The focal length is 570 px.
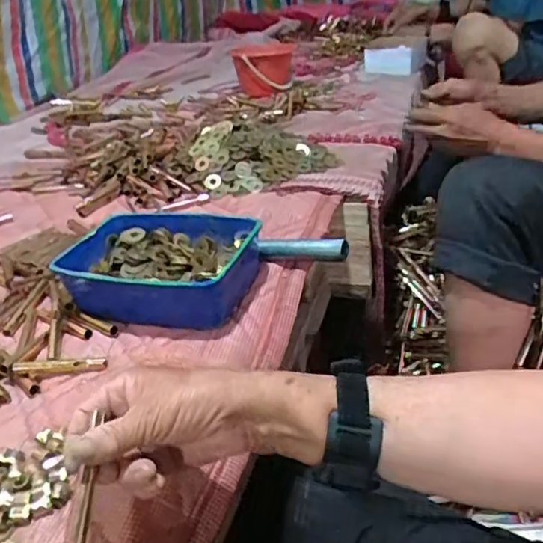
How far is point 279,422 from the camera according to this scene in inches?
15.01

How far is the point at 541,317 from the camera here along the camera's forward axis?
3.356 feet

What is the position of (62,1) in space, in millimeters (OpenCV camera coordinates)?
(-573, -739, 1557)

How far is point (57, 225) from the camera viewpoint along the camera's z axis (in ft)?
2.730

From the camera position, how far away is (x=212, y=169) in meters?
0.894

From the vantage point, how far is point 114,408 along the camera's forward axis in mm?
387

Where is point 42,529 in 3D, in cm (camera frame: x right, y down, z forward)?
(-16.1, 18.2, 40.0)

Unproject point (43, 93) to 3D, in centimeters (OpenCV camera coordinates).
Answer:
(-61.5, -47.8, 152.8)

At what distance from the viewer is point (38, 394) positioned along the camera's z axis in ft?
1.731

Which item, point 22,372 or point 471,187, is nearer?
point 22,372

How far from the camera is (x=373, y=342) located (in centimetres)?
105.9

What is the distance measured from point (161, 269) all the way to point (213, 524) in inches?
11.32

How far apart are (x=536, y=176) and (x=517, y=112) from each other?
0.501 metres

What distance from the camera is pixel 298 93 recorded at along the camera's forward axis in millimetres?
1369

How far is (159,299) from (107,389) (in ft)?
0.567

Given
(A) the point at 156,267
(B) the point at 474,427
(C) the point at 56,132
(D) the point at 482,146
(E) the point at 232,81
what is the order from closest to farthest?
(B) the point at 474,427, (A) the point at 156,267, (D) the point at 482,146, (C) the point at 56,132, (E) the point at 232,81

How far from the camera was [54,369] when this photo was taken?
539 mm

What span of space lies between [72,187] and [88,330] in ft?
1.508

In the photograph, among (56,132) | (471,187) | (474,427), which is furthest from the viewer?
(56,132)

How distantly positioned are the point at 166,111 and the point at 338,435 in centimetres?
117.2

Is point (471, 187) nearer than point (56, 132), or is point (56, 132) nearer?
point (471, 187)

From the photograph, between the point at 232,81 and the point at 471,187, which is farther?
the point at 232,81

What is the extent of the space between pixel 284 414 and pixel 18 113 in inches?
54.35
